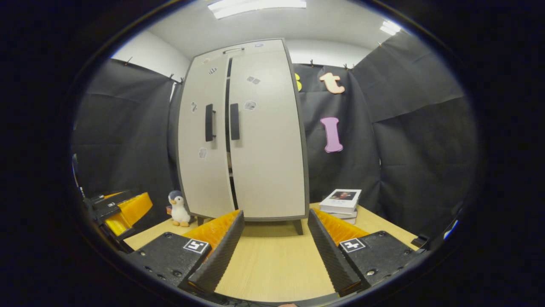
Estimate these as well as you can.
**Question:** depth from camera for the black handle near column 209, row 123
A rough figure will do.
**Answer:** 426mm

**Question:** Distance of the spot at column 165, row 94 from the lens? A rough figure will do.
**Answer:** 725mm

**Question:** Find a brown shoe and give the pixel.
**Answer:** brown shoe not found

